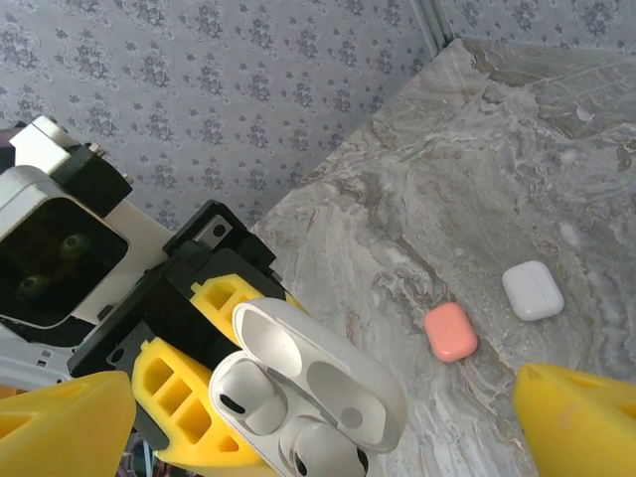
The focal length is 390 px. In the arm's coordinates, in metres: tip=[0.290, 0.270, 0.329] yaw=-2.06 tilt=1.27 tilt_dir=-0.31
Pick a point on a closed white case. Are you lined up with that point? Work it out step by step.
Closed white case: pixel (533, 290)
Spot straight below the gripper: (346, 402)
Gap right in the image ≈ 0.071 m
Gap up in the image ≈ 0.182 m
Image right, in the arm's axes = (cos(yaw), sin(yaw)) = (cos(-2.06), sin(-2.06)) = (-0.470, -0.883)
Image up, in the arm's axes = (-sin(yaw), cos(yaw)) = (0.883, -0.470)
Move = gap right · image right + gap up · image up = 0.071 · (-0.470, -0.883) + 0.182 · (0.883, -0.470) = (0.127, -0.148) m
Target = tip + move = (0.290, 0.270) + (0.127, -0.148) = (0.417, 0.122) m
Length of the move = √(0.127² + (-0.148)²) = 0.195 m
Lined up (within 0.02 m)? 0.195 ≥ 0.02, so no
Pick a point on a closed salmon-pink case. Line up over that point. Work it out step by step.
Closed salmon-pink case: pixel (450, 331)
Spot straight below the gripper: (346, 402)
Gap right in the image ≈ -0.016 m (measured in the arm's xy plane; from this camera angle, the point appears right of the landing spot)
Gap up in the image ≈ 0.166 m
Image right, in the arm's axes = (cos(yaw), sin(yaw)) = (cos(-2.06), sin(-2.06)) = (-0.470, -0.883)
Image up, in the arm's axes = (-sin(yaw), cos(yaw)) = (0.883, -0.470)
Move = gap right · image right + gap up · image up = -0.016 · (-0.470, -0.883) + 0.166 · (0.883, -0.470) = (0.154, -0.064) m
Target = tip + move = (0.290, 0.270) + (0.154, -0.064) = (0.444, 0.206) m
Length of the move = √(0.154² + (-0.064)²) = 0.167 m
Already lined up (within 0.02 m)? 0.167 ≥ 0.02, so no
